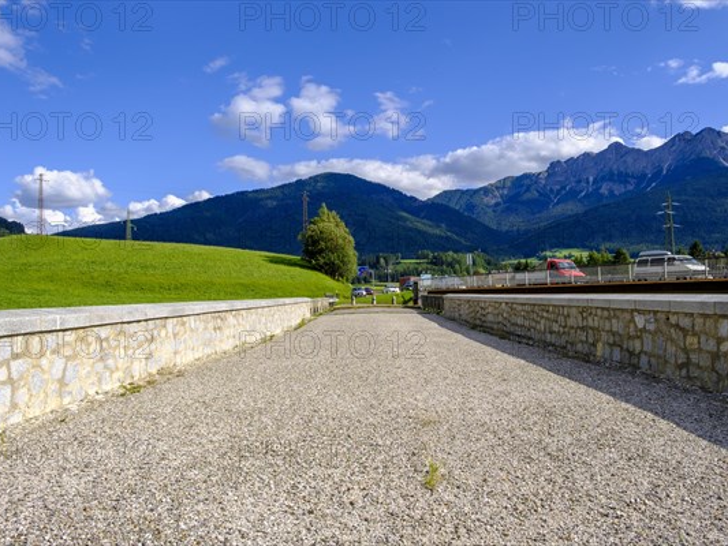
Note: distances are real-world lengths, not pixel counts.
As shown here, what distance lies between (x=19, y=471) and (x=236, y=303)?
9.27 m

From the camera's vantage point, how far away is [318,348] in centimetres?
1253

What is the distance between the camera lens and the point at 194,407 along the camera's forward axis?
605 centimetres

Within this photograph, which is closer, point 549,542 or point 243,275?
point 549,542

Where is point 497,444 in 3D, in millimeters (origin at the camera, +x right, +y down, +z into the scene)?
(1070, 1370, 4362)

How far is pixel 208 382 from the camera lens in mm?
7763

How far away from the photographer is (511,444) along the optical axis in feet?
14.3

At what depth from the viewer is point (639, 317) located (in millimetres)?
8036

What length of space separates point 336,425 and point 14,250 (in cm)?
7167

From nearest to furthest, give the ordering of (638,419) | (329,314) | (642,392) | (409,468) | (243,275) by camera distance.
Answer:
(409,468) < (638,419) < (642,392) < (329,314) < (243,275)

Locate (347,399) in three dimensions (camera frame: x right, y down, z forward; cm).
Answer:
(-19, 147, 636)

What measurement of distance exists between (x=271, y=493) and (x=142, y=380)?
16.9 ft

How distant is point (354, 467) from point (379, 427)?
3.77ft

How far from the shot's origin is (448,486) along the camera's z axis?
11.2 ft

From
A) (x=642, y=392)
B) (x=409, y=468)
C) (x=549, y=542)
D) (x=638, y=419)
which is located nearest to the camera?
(x=549, y=542)

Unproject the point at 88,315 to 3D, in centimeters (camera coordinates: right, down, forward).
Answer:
(-318, 50, 638)

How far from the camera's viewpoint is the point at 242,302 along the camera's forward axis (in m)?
14.0

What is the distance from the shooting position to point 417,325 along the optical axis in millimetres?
20860

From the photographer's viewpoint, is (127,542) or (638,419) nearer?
(127,542)

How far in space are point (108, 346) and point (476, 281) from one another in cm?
3341

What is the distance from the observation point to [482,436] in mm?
4624

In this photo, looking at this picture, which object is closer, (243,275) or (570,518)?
(570,518)

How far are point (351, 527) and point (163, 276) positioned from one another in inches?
2223
